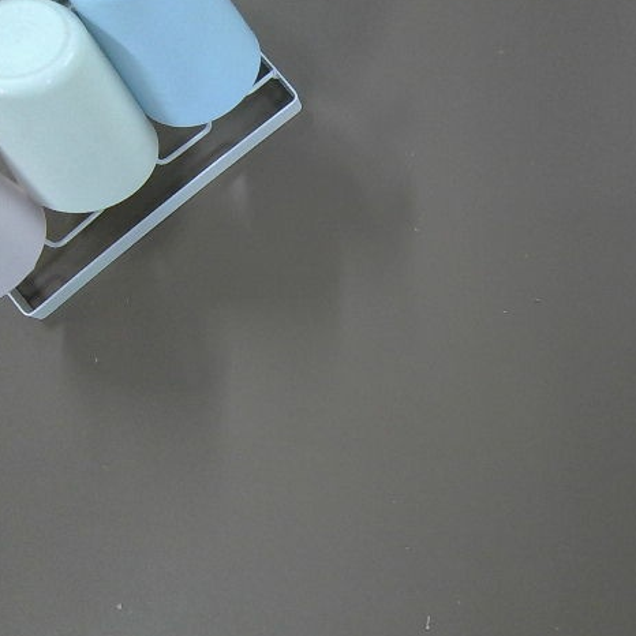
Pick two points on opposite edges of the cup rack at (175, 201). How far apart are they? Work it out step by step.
Actual size ~ 23.0 cm
Edges: (8, 294), (279, 73)
Apparent size = sqrt((279 - 8)**2 + (294 - 73)**2) = 350 px
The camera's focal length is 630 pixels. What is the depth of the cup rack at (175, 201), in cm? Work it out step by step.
Depth = focal length * actual size / apparent size = 630 * 23.0 / 350 = 41.4 cm
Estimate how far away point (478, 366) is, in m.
0.401
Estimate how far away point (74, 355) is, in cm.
41.2
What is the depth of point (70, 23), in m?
0.281
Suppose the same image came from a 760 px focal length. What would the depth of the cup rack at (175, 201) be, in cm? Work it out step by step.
Depth = focal length * actual size / apparent size = 760 * 23.0 / 350 = 49.9 cm
